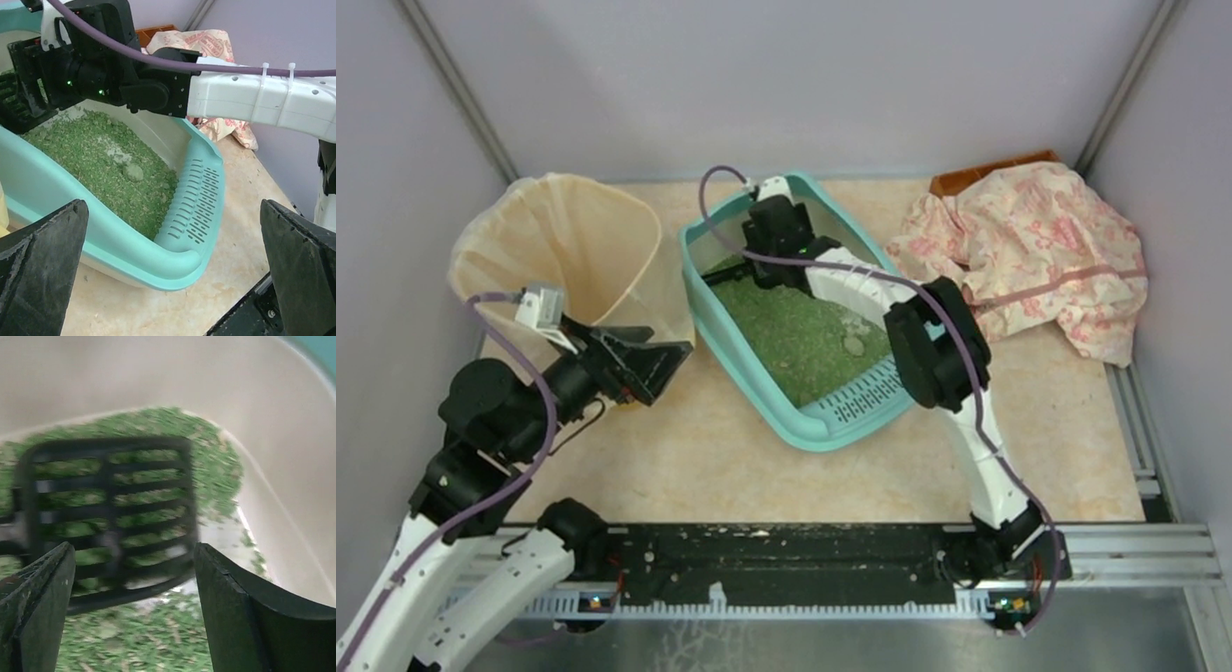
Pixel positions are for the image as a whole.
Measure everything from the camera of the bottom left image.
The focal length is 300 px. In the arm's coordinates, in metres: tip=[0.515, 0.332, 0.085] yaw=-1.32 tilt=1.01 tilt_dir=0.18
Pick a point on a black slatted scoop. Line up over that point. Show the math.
Black slatted scoop: at (107, 512)
Going straight down, the gripper lands at: (130, 547)
Error right in the picture ≈ -0.014 m
Error up in the picture ≈ 0.020 m
Picture right, in the arm's axes = (cos(yaw), sin(yaw)) = (cos(-1.32), sin(-1.32)) = (0.248, -0.969)
Picture up, in the arm's axes = (-sin(yaw), cos(yaw)) = (0.969, 0.248)
Move = error right × picture right + error up × picture up = -0.014 × (0.248, -0.969) + 0.020 × (0.969, 0.248) = (0.016, 0.019) m
New position = tip + move = (0.515, 0.332) + (0.016, 0.019) = (0.531, 0.351) m
Length of the move = √(0.016² + 0.019²) = 0.025 m
Lined up already (within 0.02 m)? 0.025 ≥ 0.02, so no
